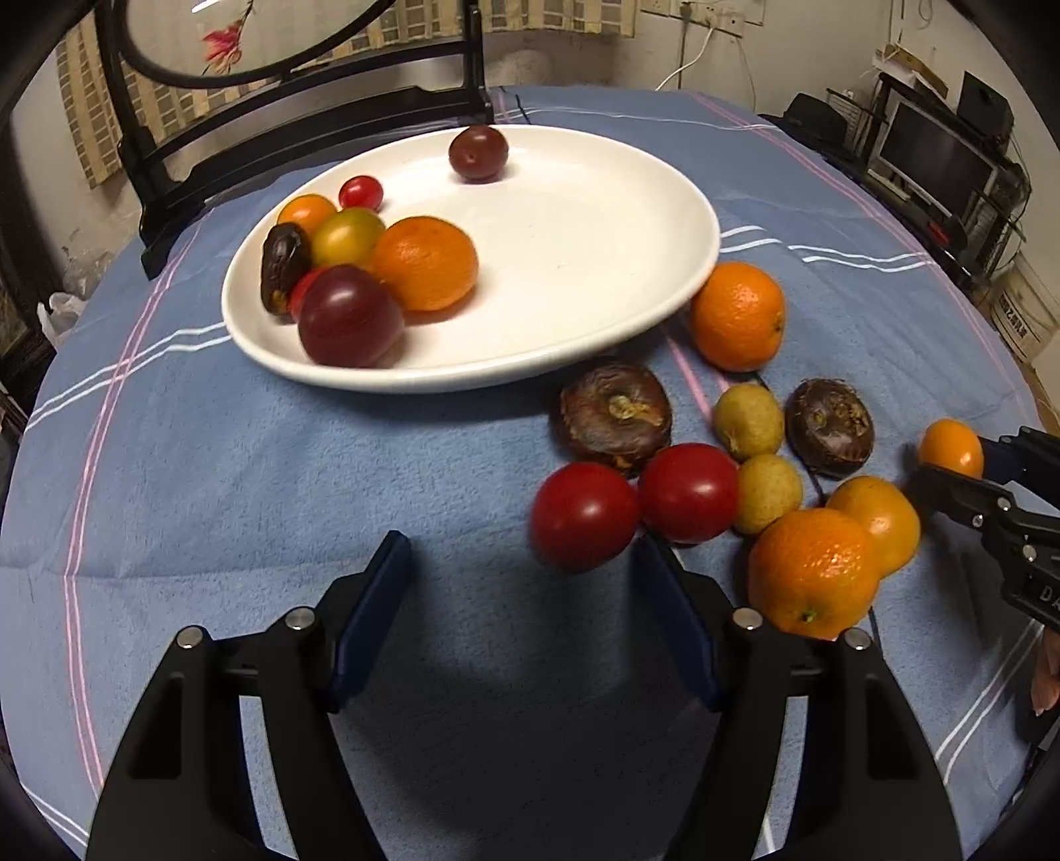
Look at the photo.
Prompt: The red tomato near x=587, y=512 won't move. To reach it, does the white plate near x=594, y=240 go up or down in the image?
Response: Down.

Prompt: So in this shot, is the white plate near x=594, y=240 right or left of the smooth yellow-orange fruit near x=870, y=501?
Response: Left.

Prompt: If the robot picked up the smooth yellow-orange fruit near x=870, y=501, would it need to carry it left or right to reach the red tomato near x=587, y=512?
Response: Left.

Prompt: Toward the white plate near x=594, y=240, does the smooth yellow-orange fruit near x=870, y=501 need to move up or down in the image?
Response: Up.

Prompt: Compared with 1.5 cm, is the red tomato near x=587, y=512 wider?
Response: Yes.

